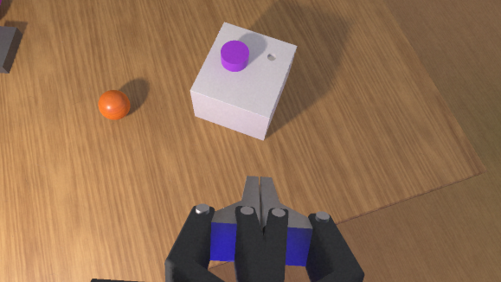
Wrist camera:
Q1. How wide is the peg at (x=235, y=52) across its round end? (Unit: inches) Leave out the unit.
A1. 1.4

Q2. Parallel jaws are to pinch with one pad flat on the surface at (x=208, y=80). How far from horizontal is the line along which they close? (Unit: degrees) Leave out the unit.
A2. 90

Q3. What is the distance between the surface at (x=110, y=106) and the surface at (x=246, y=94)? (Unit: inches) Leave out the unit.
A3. 6.9

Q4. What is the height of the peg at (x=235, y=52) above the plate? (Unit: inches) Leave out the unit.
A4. 0.6

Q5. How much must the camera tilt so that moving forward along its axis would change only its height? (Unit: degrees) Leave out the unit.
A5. 22

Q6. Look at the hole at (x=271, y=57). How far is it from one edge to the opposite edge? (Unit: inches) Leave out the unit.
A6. 0.4

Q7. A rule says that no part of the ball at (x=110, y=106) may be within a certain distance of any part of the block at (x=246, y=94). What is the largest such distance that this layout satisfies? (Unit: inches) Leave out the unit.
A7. 3.4

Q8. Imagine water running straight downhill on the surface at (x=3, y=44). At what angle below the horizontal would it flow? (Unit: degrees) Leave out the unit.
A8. 0

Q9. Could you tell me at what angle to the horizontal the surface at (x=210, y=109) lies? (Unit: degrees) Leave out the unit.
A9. 90

